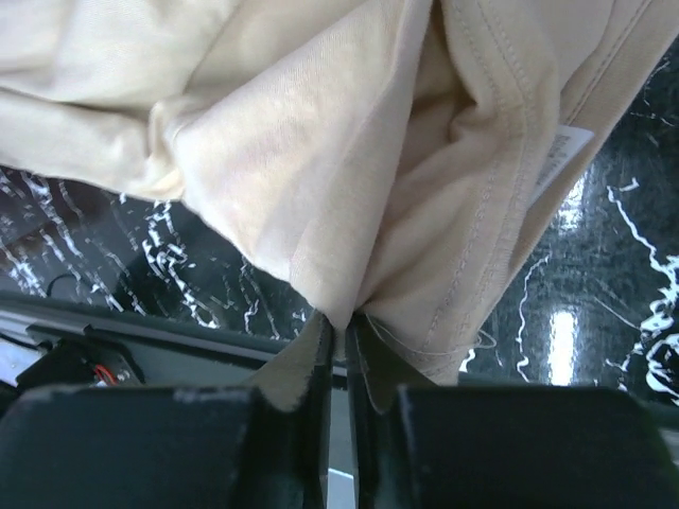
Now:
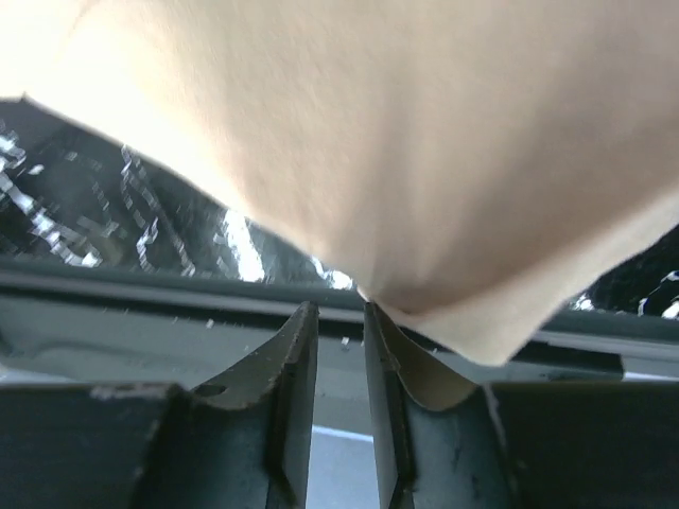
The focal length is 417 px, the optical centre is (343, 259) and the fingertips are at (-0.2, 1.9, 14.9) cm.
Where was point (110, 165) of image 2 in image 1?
[235, 265]
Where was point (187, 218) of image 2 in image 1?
[276, 301]
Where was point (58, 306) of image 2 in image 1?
[186, 357]
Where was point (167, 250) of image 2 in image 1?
[262, 321]
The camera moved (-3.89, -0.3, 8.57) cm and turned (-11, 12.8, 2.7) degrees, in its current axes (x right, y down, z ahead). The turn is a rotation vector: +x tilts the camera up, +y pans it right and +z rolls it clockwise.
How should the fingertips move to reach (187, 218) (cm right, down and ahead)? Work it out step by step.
In image 1: (276, 301)
Lens distortion: small, but the shift is too small to rely on once the turn is undone
Depth ~ 19.4 cm
Right of the camera = (x - centre x) * depth / focal length = (187 - 343) * 19.4 / 417 = -7.3 cm
Down from the camera = (y - centre y) * depth / focal length = (218 - 259) * 19.4 / 417 = -1.9 cm
From the fingertips = (right, down, depth) - fingertips = (-7.3, -1.9, 19.4) - (-0.2, 1.9, 14.9) = (-7.1, -3.8, 4.5) cm
Is that point where the fingertips would close? no
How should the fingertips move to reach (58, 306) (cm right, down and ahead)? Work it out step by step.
In image 1: (186, 357)
Lens distortion: small, but the shift is too small to rely on once the turn is undone
Depth ~ 28.7 cm
Right of the camera ~ -19.9 cm
Down from the camera ~ 3.3 cm
From the fingertips = (right, down, depth) - fingertips = (-19.9, 3.3, 28.7) - (-0.2, 1.9, 14.9) = (-19.7, 1.4, 13.8) cm
Is that point where the fingertips would close? no
